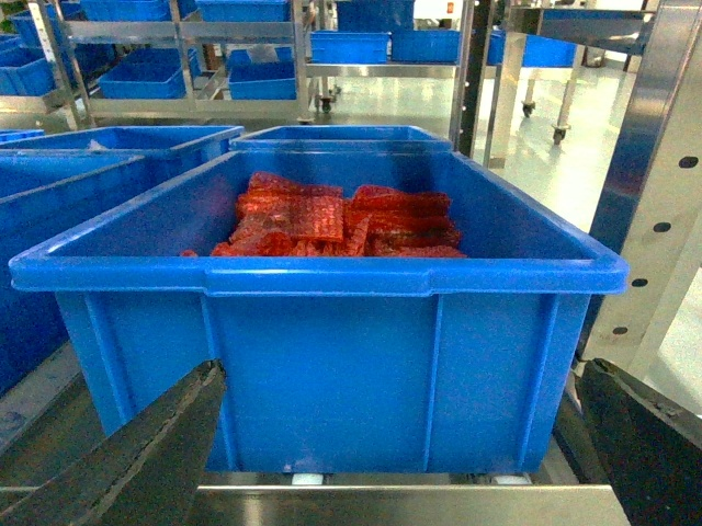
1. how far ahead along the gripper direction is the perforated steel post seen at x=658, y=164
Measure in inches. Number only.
9.0
